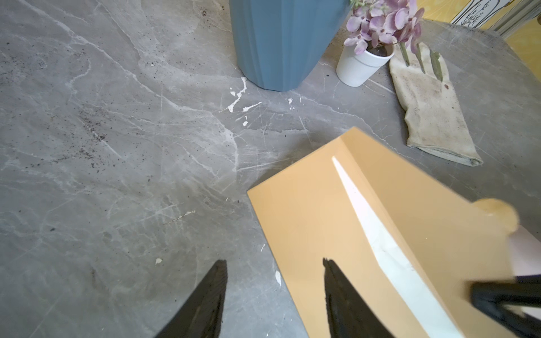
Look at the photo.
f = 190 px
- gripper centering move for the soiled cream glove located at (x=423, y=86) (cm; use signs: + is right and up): +26.2, +5.3
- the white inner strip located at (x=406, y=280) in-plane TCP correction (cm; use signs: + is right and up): +14.3, -10.7
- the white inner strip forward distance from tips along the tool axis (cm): 6.4
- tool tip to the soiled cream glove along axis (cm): 28.5
